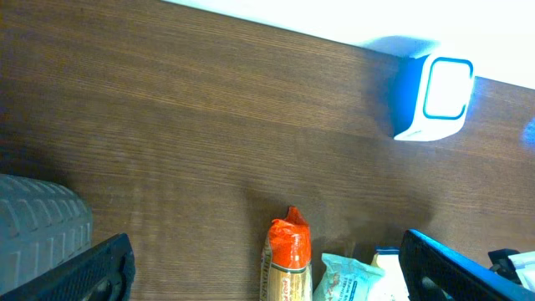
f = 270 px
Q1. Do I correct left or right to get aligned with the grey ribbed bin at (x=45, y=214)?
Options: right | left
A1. left

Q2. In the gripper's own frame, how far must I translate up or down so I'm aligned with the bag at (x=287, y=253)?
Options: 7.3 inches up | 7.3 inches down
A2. 7.3 inches down

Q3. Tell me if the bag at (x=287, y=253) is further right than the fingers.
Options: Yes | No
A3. Yes

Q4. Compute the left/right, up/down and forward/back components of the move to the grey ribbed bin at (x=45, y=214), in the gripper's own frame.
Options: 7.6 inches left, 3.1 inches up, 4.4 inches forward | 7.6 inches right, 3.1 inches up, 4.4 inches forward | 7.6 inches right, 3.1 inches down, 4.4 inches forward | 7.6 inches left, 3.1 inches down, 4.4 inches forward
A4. 7.6 inches left, 3.1 inches down, 4.4 inches forward

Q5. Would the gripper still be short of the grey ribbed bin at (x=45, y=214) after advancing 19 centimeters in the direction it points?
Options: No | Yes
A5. No

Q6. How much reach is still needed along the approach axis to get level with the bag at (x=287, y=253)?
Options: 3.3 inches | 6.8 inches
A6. 6.8 inches

